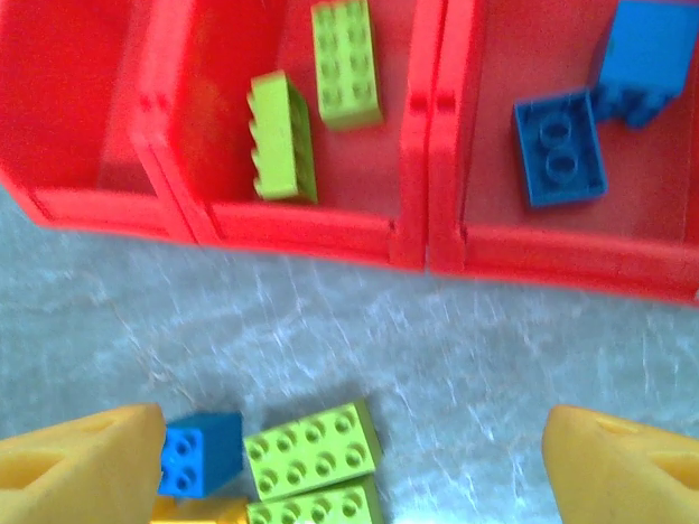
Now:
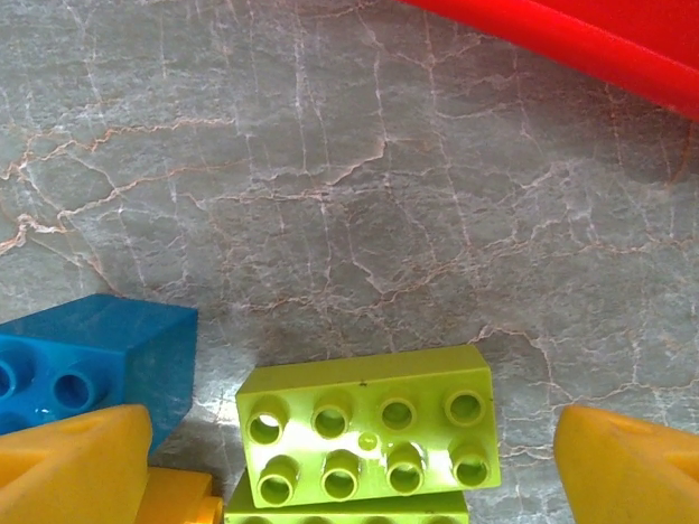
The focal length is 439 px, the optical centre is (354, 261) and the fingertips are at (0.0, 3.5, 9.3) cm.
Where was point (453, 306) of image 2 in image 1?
[349, 378]
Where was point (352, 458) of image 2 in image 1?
[298, 463]
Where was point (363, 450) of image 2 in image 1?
[303, 459]
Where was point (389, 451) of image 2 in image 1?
[315, 457]
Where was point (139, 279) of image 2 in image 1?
[204, 395]
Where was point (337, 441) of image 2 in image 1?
[291, 456]
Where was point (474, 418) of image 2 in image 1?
[350, 430]
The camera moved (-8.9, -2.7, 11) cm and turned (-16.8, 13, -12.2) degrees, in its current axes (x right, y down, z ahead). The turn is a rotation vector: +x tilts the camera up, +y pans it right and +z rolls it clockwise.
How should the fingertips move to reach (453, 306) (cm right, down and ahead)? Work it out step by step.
Same point in image 1: (349, 378)
Lens distortion: small
Corrected for the turn = (349, 378) rotated by (16.8, -13, 12.2) degrees = (238, 234)
Disparity in x = 238 - 453 = -215 px
Pixels from centre = 238 - 354 = -116 px
Depth = (focal length * move right - pixels from centre * move ahead) / disparity = (439 * (-8.9) - (-116) * 11) / (-215) = (-3907.1 - (-1276)) / (-215) = -2631.1 / (-215) = 12.2 cm
Right of the camera = (x - centre x) * depth / focal length = (453 - 354) * 12.2 / 439 = 2.8 cm
Down from the camera = (y - centre y) * depth / focal length = (306 - 261) * 12.2 / 439 = 1.3 cm
Offset = (right, down, depth) - fingertips = (2.8, 1.3, 12.2) - (0.0, 3.5, 9.3) = (2.8, -2.2, 2.9) cm
Is that point where the fingertips would close? no
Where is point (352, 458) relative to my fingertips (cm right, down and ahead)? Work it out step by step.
Same point in image 1: (298, 463)
Lens distortion: small
Corrected for the turn = (298, 463) rotated by (16.8, -13, 12.2) degrees = (173, 304)
Disparity in x = 173 - 352 = -179 px
Pixels from centre = 173 - 354 = -181 px
Depth = (focal length * move right - pixels from centre * move ahead) / disparity = (439 * (-8.9) - (-181) * 11) / (-179) = (-3907.1 - (-1991)) / (-179) = -1916.1 / (-179) = 10.7 cm
Right of the camera = (x - centre x) * depth / focal length = (352 - 354) * 10.7 / 439 = 0.0 cm
Down from the camera = (y - centre y) * depth / focal length = (458 - 261) * 10.7 / 439 = 4.8 cm
Offset = (right, down, depth) - fingertips = (0.0, 4.8, 10.7) - (0.0, 3.5, 9.3) = (0.0, 1.3, 1.4) cm
Is that point where the fingertips would close? maybe
